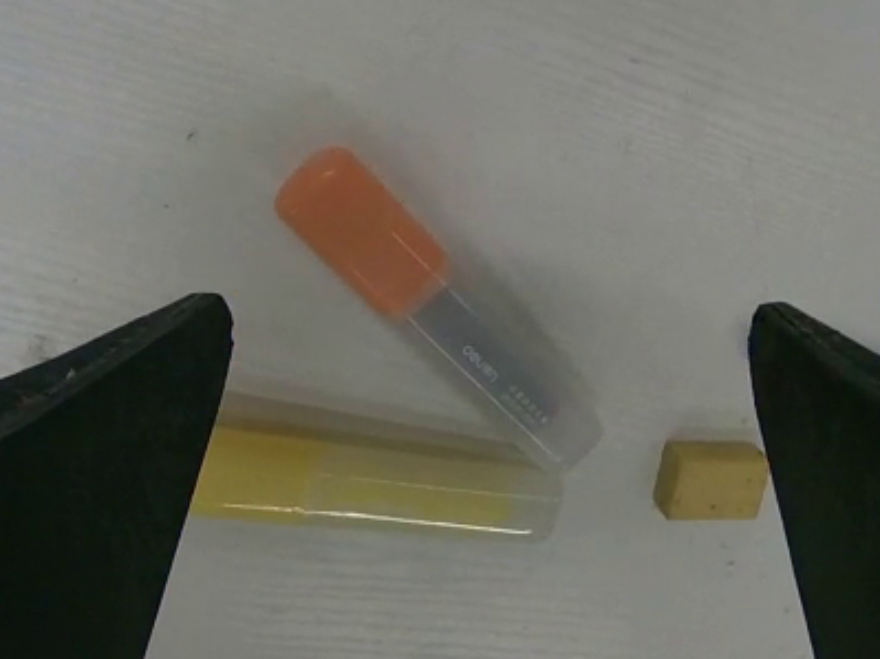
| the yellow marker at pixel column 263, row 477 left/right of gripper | Left. |
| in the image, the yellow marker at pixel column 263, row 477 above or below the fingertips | Below. |
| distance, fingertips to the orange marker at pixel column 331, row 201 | 7.3 cm. |
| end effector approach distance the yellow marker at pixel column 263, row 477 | 0.8 cm. |
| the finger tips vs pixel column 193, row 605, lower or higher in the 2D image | Higher. |
